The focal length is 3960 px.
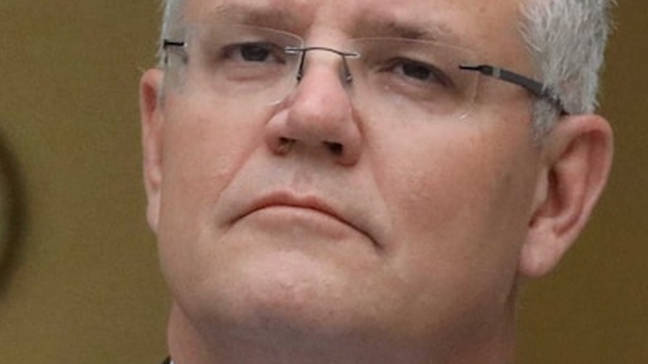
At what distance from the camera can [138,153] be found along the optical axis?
9.83 meters

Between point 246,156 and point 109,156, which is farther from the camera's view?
point 109,156

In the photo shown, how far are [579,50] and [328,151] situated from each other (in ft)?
1.84

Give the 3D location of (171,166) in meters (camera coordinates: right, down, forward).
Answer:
(-0.15, -0.02, 3.89)

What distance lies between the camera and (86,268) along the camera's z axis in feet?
32.2

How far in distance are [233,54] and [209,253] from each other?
0.23 metres

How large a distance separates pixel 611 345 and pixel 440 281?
5535 mm

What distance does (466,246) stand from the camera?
3.85 m

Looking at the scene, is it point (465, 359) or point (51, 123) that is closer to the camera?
point (465, 359)

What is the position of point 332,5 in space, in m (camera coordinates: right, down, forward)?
(0.01, -0.17, 3.77)

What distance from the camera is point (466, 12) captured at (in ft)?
12.8

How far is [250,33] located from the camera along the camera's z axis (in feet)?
12.6

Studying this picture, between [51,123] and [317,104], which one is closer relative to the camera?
[317,104]

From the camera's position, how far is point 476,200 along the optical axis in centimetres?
386

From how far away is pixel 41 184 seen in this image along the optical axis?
9.88m

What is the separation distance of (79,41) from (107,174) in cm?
34

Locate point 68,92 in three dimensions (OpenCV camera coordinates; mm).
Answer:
(-634, -222, 9831)

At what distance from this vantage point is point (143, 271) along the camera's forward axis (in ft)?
32.0

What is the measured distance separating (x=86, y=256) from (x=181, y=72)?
587 centimetres

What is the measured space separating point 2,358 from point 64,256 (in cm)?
30

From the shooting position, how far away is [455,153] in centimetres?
383
